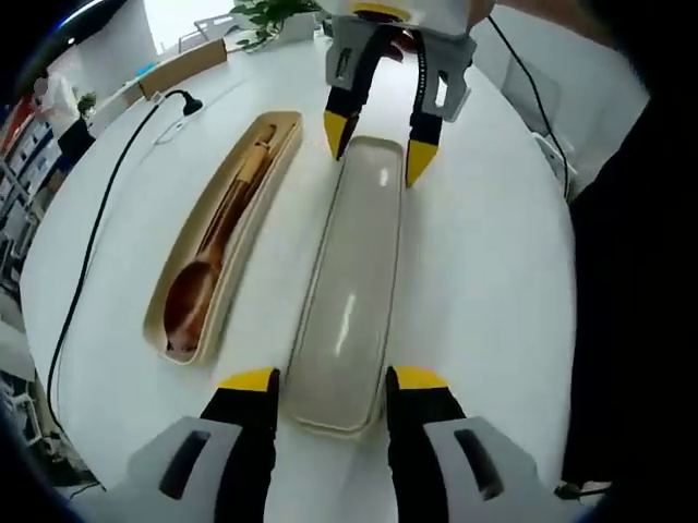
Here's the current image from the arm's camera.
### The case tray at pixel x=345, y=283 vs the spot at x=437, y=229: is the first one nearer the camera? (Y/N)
Y

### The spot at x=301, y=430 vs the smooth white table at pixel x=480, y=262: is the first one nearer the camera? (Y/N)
Y

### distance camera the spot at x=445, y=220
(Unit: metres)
I'd say 0.168 metres.

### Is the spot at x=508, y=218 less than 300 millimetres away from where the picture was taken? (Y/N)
Y

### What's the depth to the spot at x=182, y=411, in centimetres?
About 10.3 centimetres.

